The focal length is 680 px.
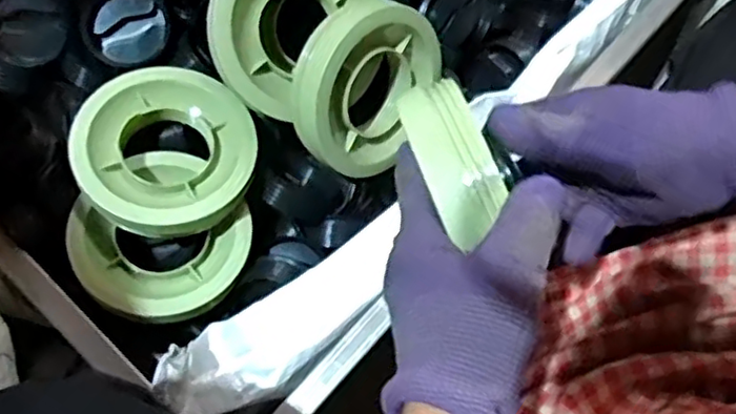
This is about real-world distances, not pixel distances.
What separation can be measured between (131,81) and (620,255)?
38.4cm

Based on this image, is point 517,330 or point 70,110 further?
point 70,110

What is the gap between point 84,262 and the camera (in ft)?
1.62

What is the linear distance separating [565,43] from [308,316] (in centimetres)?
31.0

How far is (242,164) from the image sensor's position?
52.5 centimetres

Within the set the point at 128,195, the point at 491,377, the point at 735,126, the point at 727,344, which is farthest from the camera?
the point at 128,195

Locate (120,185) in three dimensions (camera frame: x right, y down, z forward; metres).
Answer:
(-0.181, -0.016, 0.495)

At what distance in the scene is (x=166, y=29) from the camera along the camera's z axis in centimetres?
56.7

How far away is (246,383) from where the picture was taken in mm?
489

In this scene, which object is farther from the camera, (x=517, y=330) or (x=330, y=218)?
(x=330, y=218)

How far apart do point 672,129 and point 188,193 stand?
33.4cm

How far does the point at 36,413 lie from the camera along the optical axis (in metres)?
0.32

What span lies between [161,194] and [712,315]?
1.237 feet

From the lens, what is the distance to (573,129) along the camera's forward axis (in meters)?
0.34

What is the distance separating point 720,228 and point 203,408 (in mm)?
364

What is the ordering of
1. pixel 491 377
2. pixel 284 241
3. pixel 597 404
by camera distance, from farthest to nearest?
pixel 284 241, pixel 597 404, pixel 491 377

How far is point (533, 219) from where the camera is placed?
0.29 meters

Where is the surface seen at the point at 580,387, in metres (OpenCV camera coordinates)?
(0.112, 0.095, 0.357)

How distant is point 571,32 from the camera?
572 millimetres

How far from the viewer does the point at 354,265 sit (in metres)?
0.51

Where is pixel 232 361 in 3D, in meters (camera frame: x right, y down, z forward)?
(-0.097, 0.111, 0.485)

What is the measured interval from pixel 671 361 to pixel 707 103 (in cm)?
13.5

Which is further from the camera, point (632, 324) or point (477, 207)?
point (632, 324)
